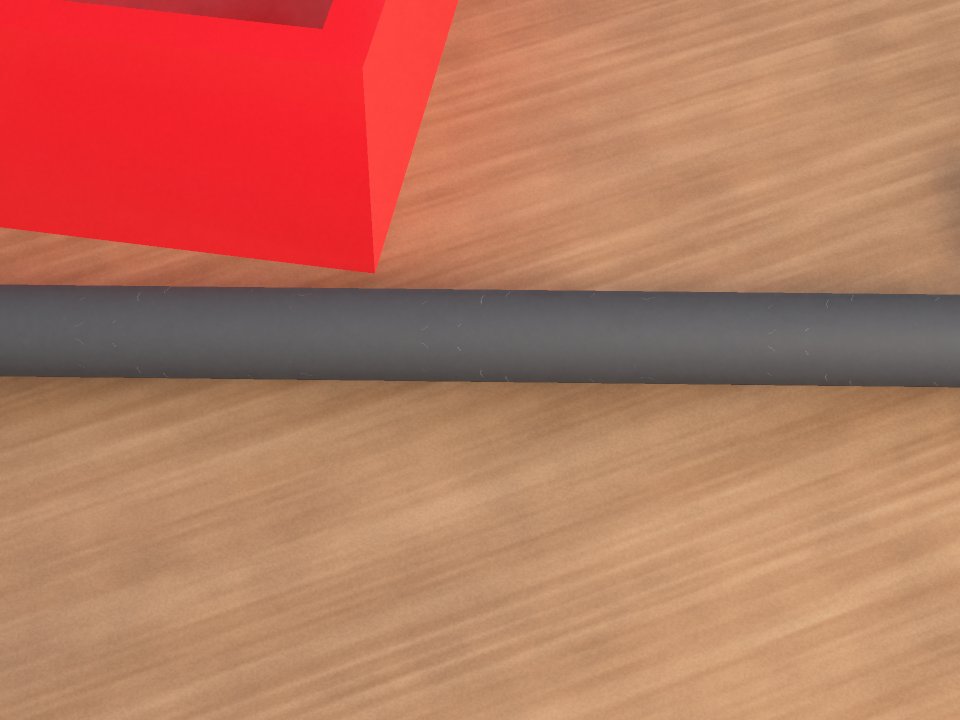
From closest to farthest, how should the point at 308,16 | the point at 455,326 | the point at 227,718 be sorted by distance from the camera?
1. the point at 227,718
2. the point at 455,326
3. the point at 308,16

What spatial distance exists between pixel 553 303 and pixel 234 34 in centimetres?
11.0

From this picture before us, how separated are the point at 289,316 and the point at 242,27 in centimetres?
7.8

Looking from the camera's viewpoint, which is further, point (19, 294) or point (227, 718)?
point (19, 294)

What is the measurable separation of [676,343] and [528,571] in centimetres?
7.4

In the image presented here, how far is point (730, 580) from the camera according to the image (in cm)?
57.5

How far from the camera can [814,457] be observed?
1.976 feet

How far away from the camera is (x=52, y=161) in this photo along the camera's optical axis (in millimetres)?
642

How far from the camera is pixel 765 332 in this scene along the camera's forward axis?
0.601m

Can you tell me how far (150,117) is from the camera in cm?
62.3

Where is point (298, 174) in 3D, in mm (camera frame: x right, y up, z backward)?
(-50, 51, -628)

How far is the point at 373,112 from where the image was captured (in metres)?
0.618

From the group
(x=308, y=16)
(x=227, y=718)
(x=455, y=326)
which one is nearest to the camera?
(x=227, y=718)

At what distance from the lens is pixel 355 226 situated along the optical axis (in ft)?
2.095

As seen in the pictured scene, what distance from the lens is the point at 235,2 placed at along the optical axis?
73.1 cm

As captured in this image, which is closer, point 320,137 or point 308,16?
point 320,137

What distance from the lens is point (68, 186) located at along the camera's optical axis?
64.8 cm

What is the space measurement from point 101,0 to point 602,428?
0.778 ft

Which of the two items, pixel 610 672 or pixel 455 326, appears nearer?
pixel 610 672

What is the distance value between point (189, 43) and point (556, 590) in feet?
0.567

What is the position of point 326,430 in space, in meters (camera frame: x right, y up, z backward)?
(-0.041, -0.019, -0.610)

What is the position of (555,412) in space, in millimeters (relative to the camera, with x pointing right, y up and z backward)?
(20, -14, -614)

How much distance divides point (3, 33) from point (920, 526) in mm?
273
